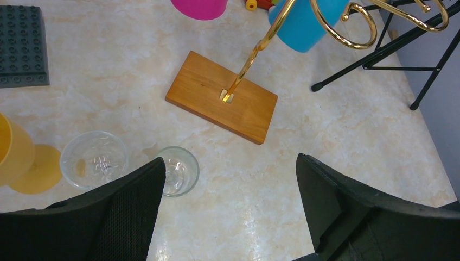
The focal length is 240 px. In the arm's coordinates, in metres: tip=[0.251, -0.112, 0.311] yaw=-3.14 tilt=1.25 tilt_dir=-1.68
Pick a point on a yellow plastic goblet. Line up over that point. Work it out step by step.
Yellow plastic goblet: at (27, 157)
Where the gripper would land: (179, 198)
Error right in the picture ≈ -0.183 m
Error up in the picture ≈ 0.027 m
Picture right, in the arm's axes = (cos(yaw), sin(yaw)) = (cos(-3.14), sin(-3.14)) = (-1.000, -0.002)
Picture up, in the arm's axes = (-sin(yaw), cos(yaw)) = (0.002, -1.000)
Move = error right × picture right + error up × picture up = -0.183 × (-1.000, -0.002) + 0.027 × (0.002, -1.000) = (0.183, -0.027) m
Goal = tip + move = (0.251, -0.112) + (0.183, -0.027) = (0.434, -0.139) m
Distance to move = √(0.183² + (-0.027)²) = 0.185 m
Lined up before moving (within 0.02 m)? 0.185 ≥ 0.02, so no
